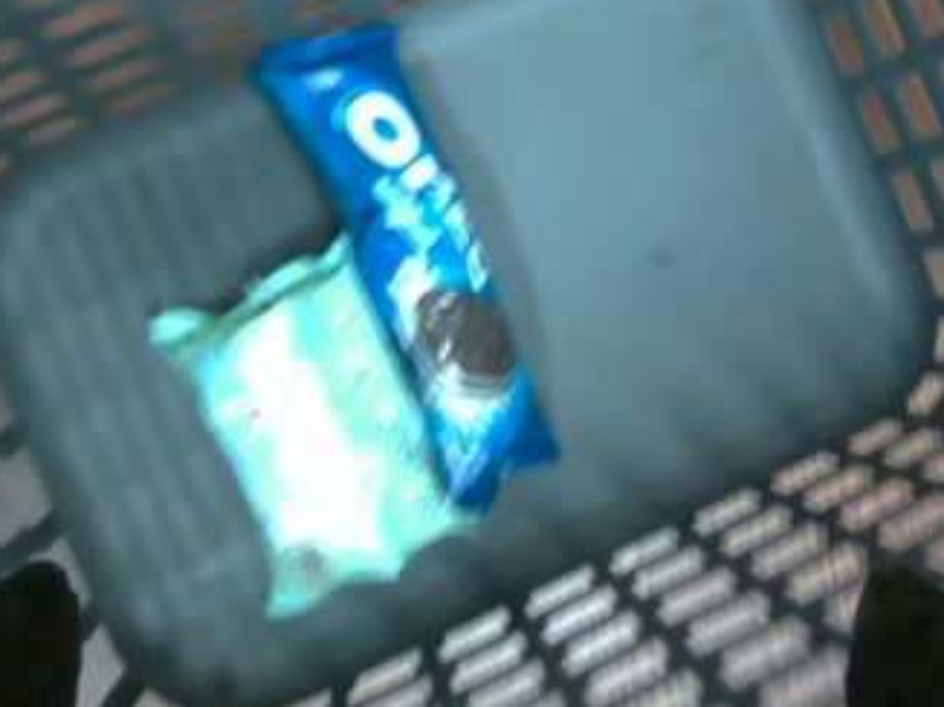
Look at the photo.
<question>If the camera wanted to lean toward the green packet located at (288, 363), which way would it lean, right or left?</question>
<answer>left</answer>
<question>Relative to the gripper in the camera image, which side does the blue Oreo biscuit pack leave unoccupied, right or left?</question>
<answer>right</answer>
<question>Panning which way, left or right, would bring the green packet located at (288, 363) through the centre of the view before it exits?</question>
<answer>left</answer>
